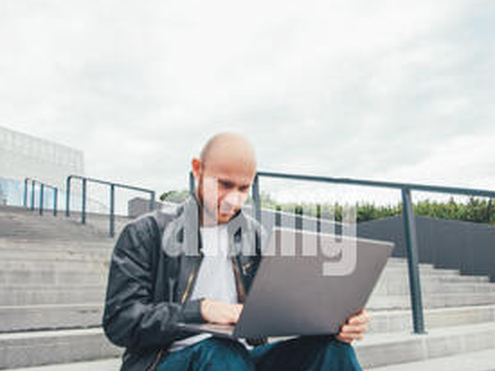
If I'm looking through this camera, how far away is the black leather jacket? 51.3 inches
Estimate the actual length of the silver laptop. 18.6 inches
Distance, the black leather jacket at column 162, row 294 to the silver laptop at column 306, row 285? 16.0 inches
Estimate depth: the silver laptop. 43.2 inches
